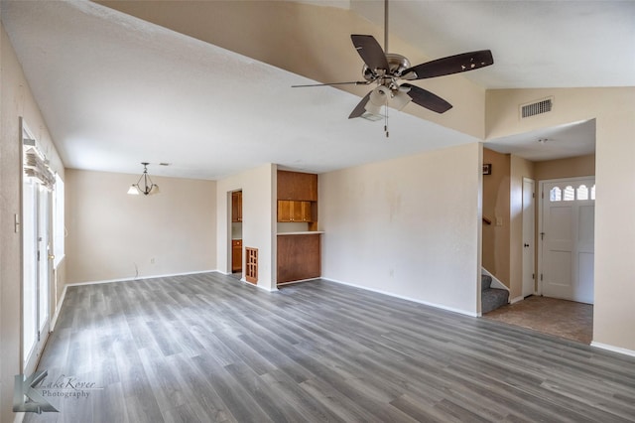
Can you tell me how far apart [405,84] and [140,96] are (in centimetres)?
225

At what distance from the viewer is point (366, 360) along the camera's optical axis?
9.27 feet

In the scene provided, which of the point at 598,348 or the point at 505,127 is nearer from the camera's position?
the point at 598,348

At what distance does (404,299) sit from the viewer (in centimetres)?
498

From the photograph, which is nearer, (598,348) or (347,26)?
(347,26)

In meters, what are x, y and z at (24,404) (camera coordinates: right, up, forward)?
(-2.08, -1.37, 2.10)

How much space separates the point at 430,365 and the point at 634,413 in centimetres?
135

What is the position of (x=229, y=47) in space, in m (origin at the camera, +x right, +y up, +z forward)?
(-0.58, 1.08, 1.94)

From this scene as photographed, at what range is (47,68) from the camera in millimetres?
2127

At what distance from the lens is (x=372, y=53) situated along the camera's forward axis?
69.3 inches

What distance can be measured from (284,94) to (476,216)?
3135 millimetres

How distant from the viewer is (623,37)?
2.28m

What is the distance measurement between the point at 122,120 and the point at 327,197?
14.0ft

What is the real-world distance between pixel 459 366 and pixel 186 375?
244 cm

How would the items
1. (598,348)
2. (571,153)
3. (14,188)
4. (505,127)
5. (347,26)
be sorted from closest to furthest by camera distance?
(14,188), (347,26), (598,348), (505,127), (571,153)

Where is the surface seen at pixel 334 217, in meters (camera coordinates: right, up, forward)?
(0.38, -0.14, 6.52)

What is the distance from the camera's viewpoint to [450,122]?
356cm

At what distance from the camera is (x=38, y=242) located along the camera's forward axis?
3006 millimetres

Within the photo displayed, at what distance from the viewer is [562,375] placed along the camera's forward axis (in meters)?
2.55

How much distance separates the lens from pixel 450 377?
8.27ft

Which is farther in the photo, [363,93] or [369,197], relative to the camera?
[369,197]

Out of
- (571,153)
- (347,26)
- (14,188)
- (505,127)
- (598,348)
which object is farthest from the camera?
(571,153)

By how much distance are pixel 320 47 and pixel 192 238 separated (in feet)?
20.8
